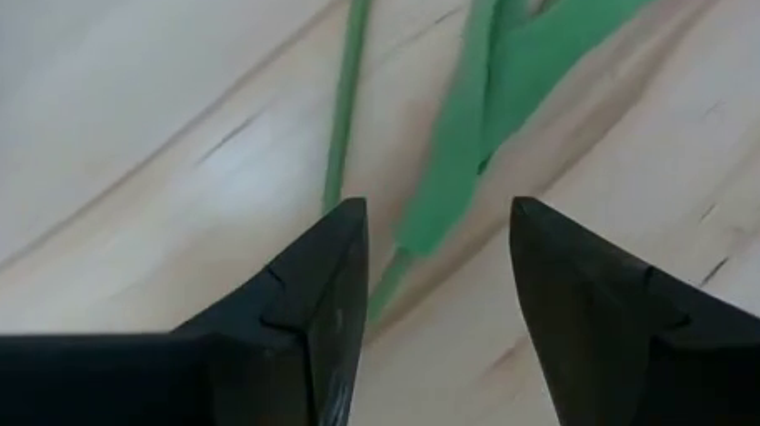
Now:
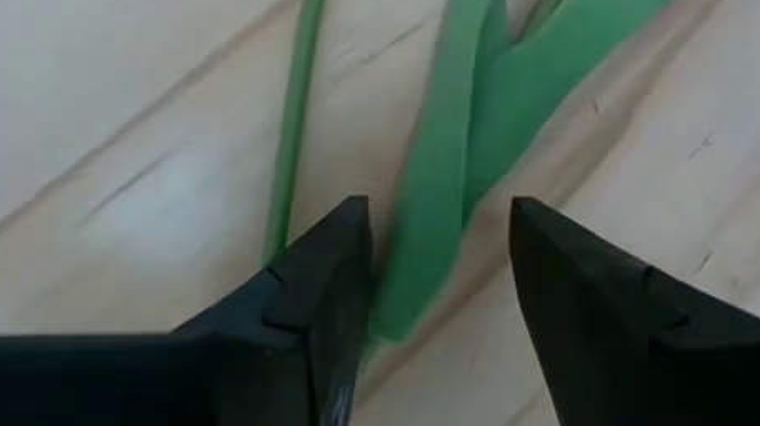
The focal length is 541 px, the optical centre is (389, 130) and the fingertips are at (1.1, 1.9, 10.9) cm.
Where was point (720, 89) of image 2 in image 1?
[731, 63]
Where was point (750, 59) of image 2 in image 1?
out of view
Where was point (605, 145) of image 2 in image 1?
[622, 108]
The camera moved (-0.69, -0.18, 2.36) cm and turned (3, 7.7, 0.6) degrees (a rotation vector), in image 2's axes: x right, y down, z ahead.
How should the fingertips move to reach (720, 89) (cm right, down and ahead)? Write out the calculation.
Match in image 1: (731, 63)
Lens distortion: small
With the camera's turn undone = (731, 63) rotated by (-3, -7.7, -0.6) degrees = (635, 92)
Parallax in x = 635 - 720 = -85 px
Pixels from centre = 635 - 389 = 246 px
Depth = (focal length × move right - pixels from centre × move ahead) / parallax = (541 × (-0.69) - 246 × 2.36) / (-85) = (-373.29 - 580.56) / (-85) = -953.85 / (-85) = 11.2 cm
Right of the camera = (x - centre x) × depth / focal length = (720 - 389) × 11.2 / 541 = 6.9 cm
Down from the camera = (y - centre y) × depth / focal length = (89 - 130) × 11.2 / 541 = -0.8 cm
Offset = (right, down, depth) - fingertips = (6.9, -0.8, 11.2) - (1.1, 1.9, 10.9) = (5.8, -2.7, 0.3) cm
Is that point where the fingertips would close? no
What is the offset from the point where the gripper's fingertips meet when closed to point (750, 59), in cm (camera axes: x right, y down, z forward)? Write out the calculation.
Match in image 1: out of view, so can't triangulate
Depth ≈ 11.6 cm
Right of the camera ≈ 7.9 cm
Down from the camera ≈ -1.6 cm
Offset = (right, down, depth) - fingertips = (7.9, -1.6, 11.6) - (1.1, 1.9, 10.9) = (6.8, -3.5, 0.7) cm
Is that point where the fingertips would close? no
